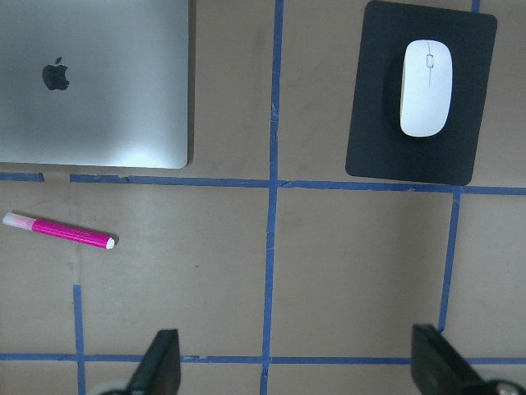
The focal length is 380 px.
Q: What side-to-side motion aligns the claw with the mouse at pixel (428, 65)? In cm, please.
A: 17.7 cm right
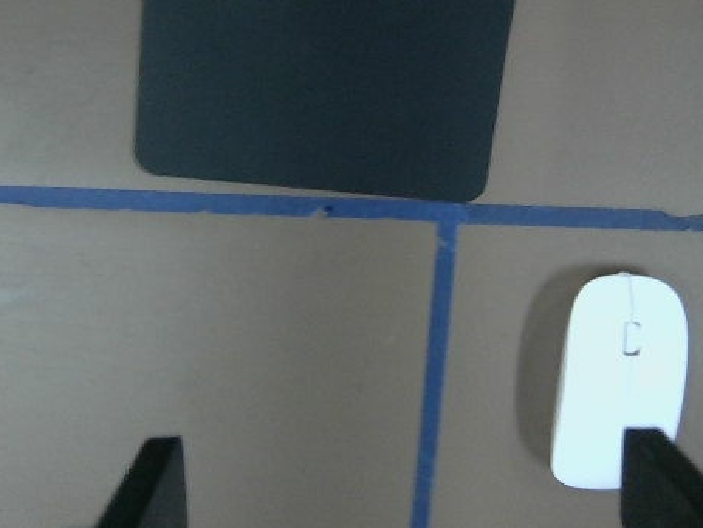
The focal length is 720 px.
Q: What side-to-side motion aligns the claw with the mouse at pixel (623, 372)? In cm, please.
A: 11.8 cm right
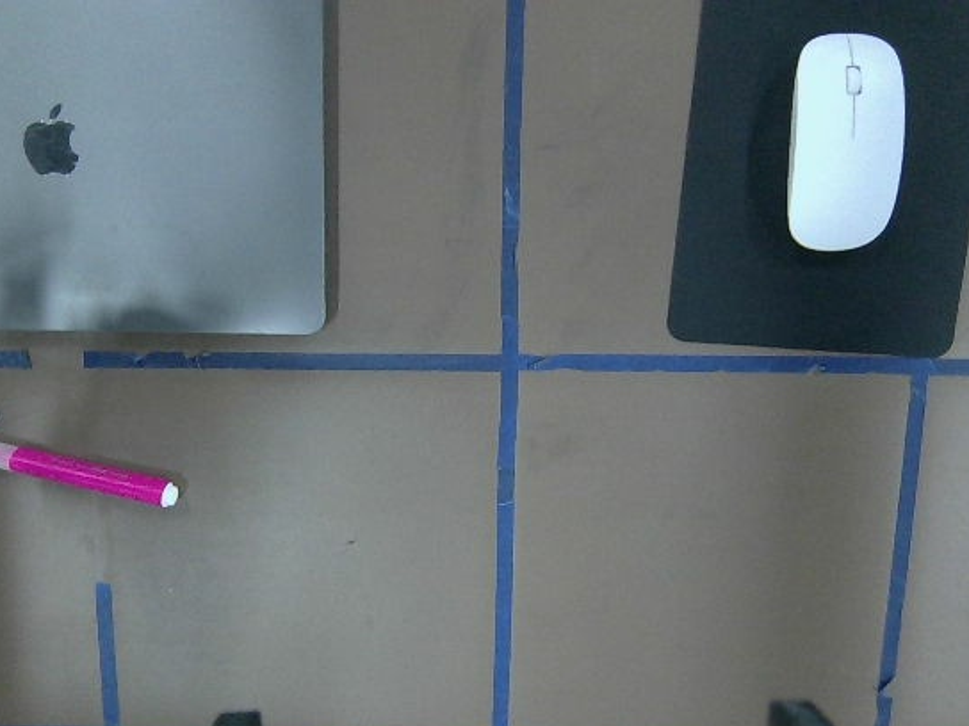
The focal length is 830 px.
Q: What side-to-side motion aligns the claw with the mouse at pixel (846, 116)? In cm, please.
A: 19.7 cm right
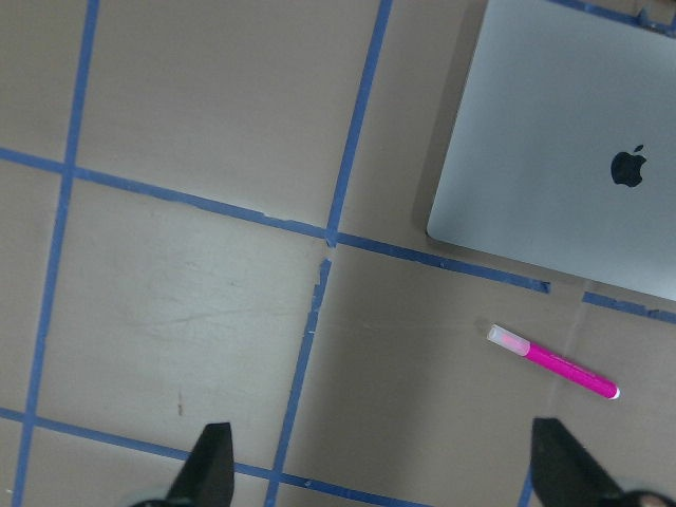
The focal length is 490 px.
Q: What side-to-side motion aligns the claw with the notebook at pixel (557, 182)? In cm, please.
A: 17.4 cm right
